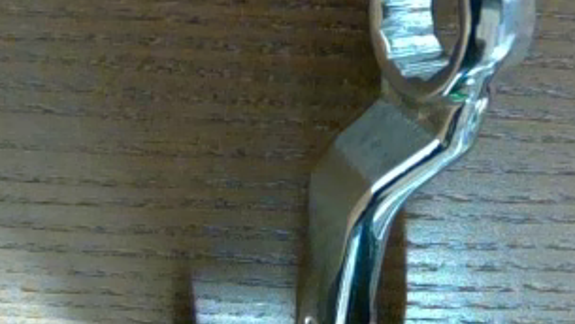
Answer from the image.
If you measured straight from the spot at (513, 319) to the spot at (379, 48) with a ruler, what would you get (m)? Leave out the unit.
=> 0.053
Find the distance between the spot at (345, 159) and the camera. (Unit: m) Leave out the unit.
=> 0.082
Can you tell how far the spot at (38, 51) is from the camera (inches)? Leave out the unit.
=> 3.0
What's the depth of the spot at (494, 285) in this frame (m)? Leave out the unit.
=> 0.095
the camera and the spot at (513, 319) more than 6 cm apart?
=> Yes.
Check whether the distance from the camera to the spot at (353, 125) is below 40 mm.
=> No.
